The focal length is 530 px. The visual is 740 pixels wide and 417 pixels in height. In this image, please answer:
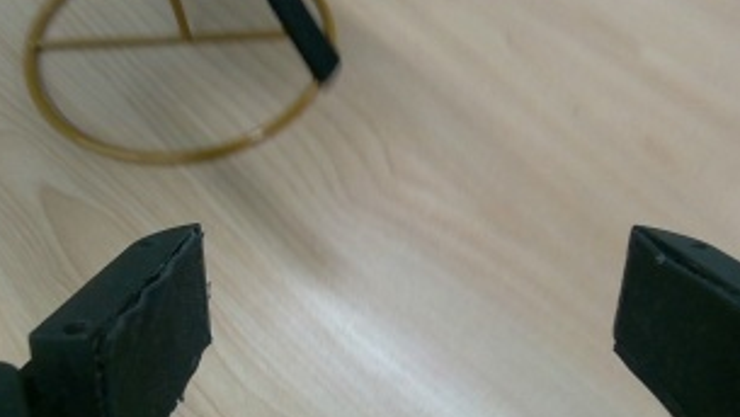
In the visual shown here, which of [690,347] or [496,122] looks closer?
[690,347]

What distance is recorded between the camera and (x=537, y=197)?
0.803 ft

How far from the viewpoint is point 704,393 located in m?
0.07

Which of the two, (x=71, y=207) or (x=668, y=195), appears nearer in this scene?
(x=71, y=207)

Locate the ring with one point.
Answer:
(171,47)

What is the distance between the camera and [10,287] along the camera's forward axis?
0.694 feet

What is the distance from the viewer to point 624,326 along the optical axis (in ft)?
0.30

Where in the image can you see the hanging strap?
[292,10]

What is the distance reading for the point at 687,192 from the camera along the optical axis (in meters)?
0.25

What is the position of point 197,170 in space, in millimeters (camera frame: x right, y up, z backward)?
(-79, 17, -242)

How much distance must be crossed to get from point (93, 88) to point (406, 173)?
0.16 metres

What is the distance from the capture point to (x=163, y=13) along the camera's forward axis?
0.29 meters

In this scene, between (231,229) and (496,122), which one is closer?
(231,229)

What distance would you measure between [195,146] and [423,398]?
153 millimetres

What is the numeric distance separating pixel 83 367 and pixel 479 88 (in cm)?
24.5

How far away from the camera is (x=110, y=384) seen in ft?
0.21

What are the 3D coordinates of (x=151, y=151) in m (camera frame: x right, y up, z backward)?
(-0.102, 0.027, -0.244)

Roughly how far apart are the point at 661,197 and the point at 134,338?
24.8 centimetres

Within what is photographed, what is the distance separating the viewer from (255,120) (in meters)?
0.26
